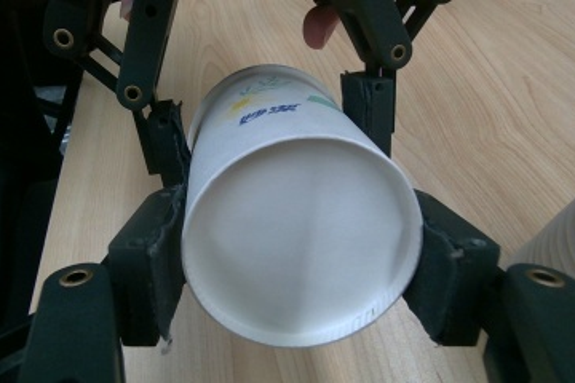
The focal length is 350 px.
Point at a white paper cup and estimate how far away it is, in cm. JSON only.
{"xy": [302, 240], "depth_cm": 7.4}
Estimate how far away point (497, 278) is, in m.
0.07
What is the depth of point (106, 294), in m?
0.06
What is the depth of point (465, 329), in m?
0.07
